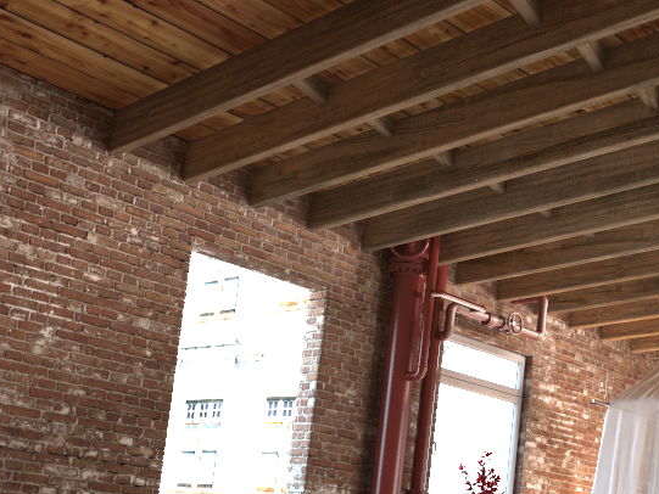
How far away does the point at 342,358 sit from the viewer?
8.63 meters

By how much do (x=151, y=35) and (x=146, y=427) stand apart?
8.39 feet

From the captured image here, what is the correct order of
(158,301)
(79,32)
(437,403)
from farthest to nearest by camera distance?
(437,403), (158,301), (79,32)

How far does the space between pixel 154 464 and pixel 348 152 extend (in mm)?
2490

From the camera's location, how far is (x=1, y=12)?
6.41 m

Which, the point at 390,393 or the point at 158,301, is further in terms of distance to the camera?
the point at 390,393

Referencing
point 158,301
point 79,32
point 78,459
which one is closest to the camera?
point 79,32

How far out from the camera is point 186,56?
667 centimetres

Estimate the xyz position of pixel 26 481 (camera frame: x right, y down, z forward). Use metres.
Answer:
(-1.87, 1.45, 6.72)

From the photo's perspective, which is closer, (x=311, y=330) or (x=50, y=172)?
(x=50, y=172)

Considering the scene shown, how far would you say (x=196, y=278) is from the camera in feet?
96.3

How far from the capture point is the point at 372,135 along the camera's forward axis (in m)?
7.34

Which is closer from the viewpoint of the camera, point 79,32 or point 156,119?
point 79,32

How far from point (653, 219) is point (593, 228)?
0.47 metres

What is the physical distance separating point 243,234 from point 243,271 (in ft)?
65.0

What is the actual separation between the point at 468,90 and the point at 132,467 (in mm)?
3282

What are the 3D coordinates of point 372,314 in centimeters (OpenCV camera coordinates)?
(35, 55, 891)

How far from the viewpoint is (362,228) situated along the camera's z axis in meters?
8.96

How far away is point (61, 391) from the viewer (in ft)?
22.9

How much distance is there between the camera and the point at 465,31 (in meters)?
6.03

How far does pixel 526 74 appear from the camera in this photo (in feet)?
21.1

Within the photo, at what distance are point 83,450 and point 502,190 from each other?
3.43 metres

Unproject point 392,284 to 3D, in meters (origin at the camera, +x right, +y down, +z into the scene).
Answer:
(0.53, 0.31, 9.11)
